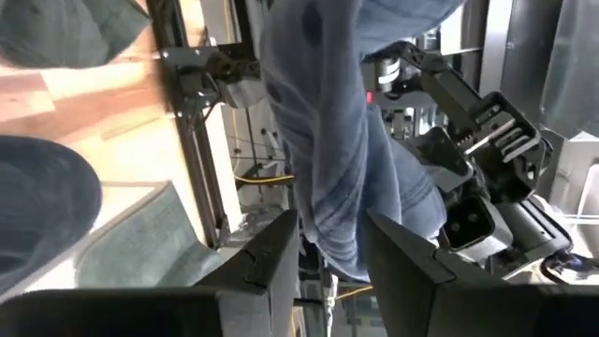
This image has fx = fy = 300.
Relative to the gripper, the hat @ (59, 33) is on the left.
In the end effector frame, the vertical misalignment between the approach axis and the hat @ (59, 33) is 8.0 cm up.
